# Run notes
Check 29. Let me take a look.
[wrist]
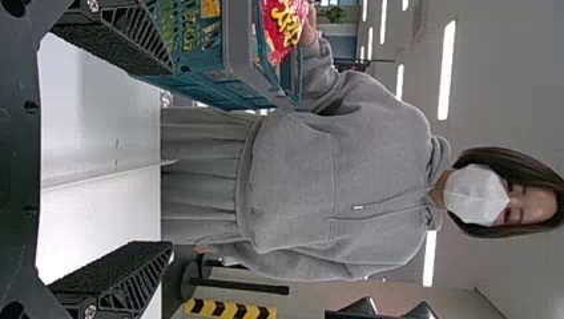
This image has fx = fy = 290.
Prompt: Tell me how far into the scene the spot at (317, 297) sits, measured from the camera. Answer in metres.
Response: 2.66 metres

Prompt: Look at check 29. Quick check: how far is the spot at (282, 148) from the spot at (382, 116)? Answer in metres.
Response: 0.25 metres

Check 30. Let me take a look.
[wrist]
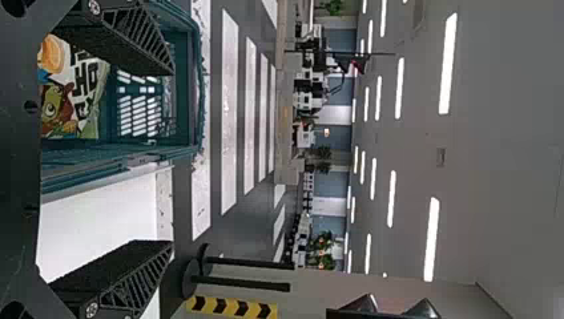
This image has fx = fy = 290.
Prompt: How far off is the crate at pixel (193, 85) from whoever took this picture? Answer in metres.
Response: 0.46 metres

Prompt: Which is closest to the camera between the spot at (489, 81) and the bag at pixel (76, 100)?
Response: The bag at pixel (76, 100)

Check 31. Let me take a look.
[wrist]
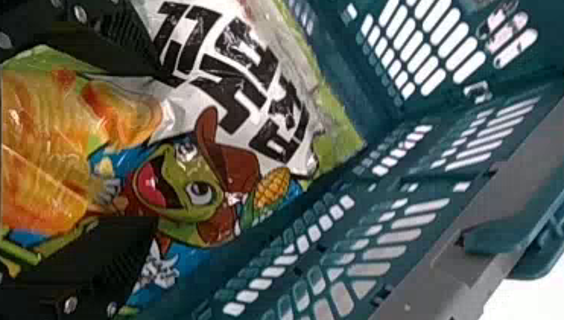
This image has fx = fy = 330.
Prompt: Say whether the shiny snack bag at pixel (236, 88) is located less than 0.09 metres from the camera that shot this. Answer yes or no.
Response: No

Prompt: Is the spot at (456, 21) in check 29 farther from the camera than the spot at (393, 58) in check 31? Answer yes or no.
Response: Yes

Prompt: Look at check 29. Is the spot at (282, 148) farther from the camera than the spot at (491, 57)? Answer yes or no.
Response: No

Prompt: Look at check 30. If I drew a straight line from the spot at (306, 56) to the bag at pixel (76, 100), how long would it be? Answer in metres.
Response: 8.93 metres

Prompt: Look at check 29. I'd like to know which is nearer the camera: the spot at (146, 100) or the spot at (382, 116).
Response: The spot at (146, 100)

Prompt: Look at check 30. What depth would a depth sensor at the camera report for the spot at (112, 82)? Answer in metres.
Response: 0.48 metres

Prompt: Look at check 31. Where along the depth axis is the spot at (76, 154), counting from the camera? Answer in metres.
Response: 0.14 metres

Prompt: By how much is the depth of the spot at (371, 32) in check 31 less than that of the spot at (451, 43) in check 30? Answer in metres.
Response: 3.36 metres

